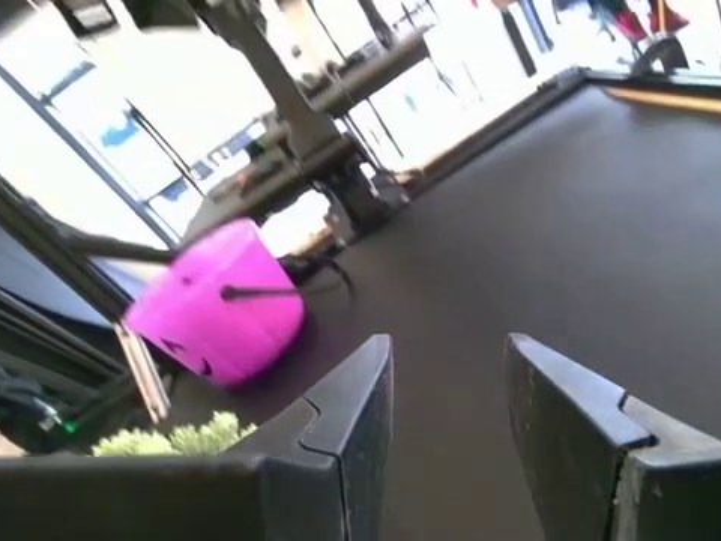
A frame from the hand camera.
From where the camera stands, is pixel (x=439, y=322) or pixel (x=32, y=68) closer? Between pixel (x=439, y=322) and pixel (x=32, y=68), the lens is nearest to pixel (x=439, y=322).
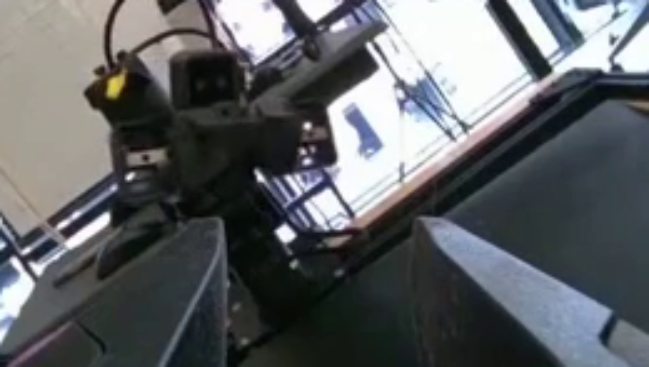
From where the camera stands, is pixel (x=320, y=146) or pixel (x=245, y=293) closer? Between pixel (x=320, y=146) and pixel (x=245, y=293), the lens is nearest to pixel (x=320, y=146).
